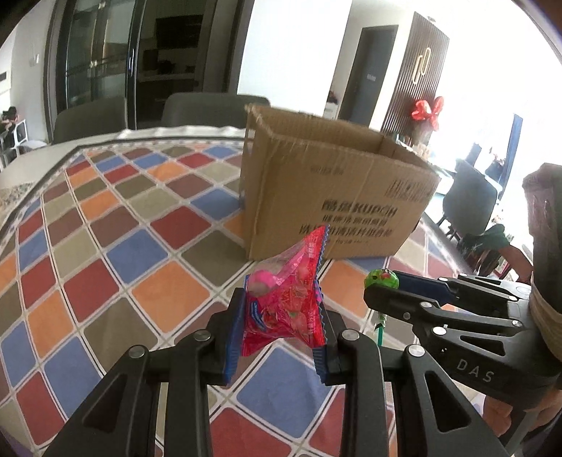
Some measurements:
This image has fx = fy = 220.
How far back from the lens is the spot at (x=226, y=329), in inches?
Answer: 3.2 in
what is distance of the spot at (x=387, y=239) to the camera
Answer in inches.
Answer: 11.0 in
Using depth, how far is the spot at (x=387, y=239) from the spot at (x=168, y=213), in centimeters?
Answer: 31.2 cm
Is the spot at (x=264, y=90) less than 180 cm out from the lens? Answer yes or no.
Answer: Yes
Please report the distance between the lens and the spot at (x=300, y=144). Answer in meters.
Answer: 0.170 m
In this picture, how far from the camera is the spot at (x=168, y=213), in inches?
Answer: 11.7 in
